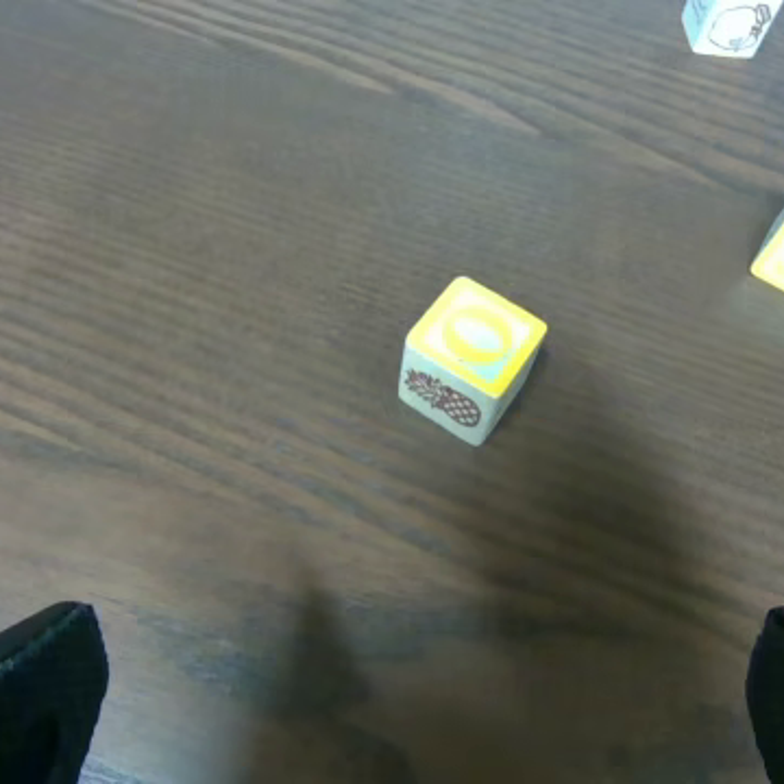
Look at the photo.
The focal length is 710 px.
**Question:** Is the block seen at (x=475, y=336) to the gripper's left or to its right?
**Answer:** Right.

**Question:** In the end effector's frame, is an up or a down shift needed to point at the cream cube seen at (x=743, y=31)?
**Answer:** Up.

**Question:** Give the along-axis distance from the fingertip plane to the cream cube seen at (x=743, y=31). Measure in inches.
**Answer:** 11.1 in.

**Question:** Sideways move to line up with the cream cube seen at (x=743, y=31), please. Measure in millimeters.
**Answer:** 143 mm to the right.

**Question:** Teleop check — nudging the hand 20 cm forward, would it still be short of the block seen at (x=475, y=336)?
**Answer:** Nope.

